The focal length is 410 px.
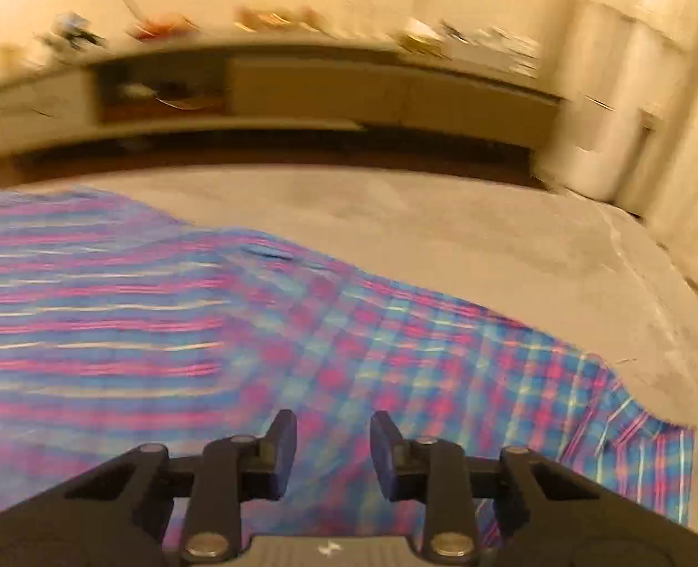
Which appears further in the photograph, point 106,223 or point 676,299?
point 676,299

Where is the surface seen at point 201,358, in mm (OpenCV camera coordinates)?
(-74, 37, 194)

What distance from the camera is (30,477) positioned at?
127 mm

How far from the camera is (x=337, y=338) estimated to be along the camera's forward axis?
0.710 ft

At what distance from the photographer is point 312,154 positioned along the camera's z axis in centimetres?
134.5

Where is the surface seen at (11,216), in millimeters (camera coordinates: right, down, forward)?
(-274, -65, 252)

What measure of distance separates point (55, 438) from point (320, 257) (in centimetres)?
18.9

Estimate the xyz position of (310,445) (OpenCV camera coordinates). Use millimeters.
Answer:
(-16, 70, 169)

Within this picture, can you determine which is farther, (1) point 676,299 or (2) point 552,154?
(2) point 552,154

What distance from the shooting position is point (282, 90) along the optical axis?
1.135 m

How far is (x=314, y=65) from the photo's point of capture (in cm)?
109.4

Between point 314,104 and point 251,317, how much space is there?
3.667 ft

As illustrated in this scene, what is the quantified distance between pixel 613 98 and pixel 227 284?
151.0 cm

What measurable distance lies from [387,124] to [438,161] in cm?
28.3

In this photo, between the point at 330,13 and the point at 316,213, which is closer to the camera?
the point at 316,213

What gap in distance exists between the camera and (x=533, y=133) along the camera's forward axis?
50.66 inches

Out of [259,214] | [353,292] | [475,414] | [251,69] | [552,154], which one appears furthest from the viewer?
[552,154]

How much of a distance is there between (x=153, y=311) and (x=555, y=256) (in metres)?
0.305

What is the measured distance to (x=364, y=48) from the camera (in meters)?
1.097

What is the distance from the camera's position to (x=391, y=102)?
1.194 metres

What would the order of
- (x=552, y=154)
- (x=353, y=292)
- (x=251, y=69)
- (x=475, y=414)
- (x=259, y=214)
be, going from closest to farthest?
(x=475, y=414) < (x=353, y=292) < (x=259, y=214) < (x=251, y=69) < (x=552, y=154)

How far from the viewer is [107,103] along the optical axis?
44.51 inches

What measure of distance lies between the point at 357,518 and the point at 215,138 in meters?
1.446
